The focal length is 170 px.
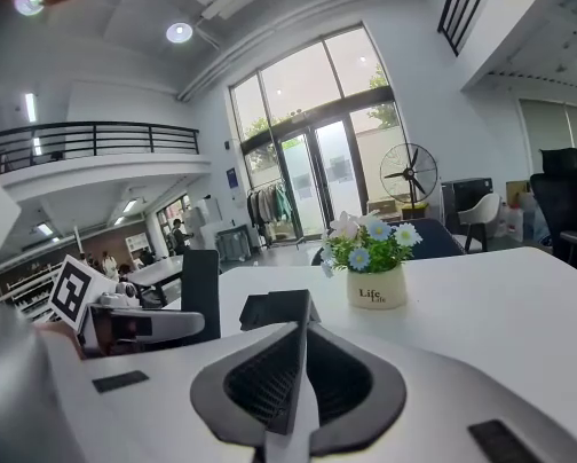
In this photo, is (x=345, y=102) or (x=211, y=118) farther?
(x=211, y=118)

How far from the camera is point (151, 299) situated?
243.4cm

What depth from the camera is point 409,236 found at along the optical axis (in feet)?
0.754

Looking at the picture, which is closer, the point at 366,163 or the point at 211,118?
the point at 366,163

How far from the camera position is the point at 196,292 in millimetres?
178

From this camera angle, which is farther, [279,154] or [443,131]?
[279,154]

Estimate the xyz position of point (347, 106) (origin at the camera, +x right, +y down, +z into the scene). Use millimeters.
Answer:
(1074, -2412, 2784)

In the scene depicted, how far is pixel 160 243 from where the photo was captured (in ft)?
19.322

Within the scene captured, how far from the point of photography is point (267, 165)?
385.4cm

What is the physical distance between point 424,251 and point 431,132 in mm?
2926

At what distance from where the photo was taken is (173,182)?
15.528 ft

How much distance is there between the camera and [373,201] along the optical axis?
2785 millimetres

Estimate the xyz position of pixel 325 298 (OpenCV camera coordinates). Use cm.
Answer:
(8.5, 15.5, 37.6)

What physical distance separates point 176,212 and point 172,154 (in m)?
2.625

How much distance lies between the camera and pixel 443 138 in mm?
1954

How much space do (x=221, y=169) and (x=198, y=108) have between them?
2.108m

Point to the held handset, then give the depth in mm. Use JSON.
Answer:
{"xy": [199, 285], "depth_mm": 181}

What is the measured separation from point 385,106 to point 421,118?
2.494ft
